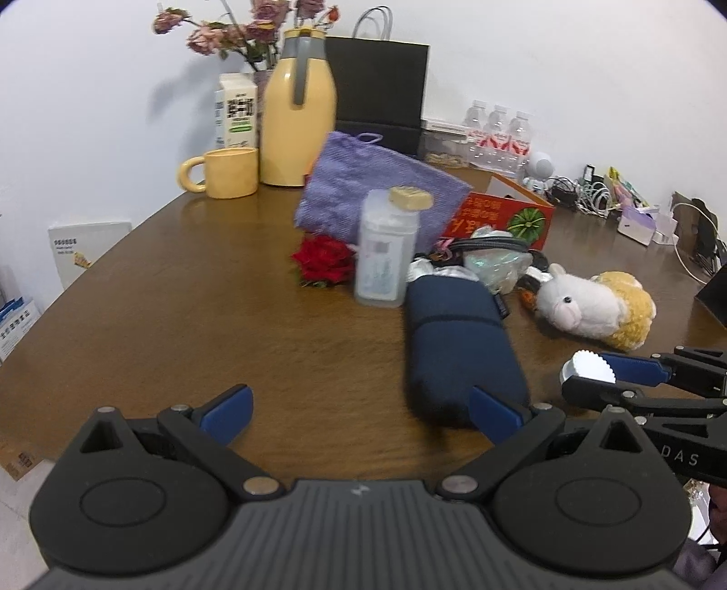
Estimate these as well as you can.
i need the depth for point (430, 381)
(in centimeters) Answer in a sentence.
That's 17.7 cm.
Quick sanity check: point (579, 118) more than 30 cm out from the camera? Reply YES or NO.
YES
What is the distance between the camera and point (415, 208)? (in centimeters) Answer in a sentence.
The depth is 23.8 cm.
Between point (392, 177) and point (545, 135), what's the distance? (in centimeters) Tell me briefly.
Straight line: 78.4 cm.
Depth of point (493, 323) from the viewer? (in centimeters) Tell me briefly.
Roughly 21.8 cm from the viewpoint.
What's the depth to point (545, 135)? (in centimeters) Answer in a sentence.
The camera is 76.8 cm from point (545, 135).
